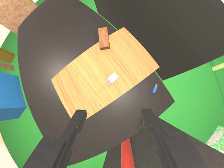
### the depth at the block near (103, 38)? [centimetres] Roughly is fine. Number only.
37

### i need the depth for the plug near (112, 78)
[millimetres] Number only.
344

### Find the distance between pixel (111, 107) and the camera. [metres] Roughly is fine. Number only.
0.36

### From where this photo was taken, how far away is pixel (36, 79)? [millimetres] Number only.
413

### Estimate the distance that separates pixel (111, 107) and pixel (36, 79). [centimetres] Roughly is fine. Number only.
45

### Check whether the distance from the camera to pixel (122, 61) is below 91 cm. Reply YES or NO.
YES

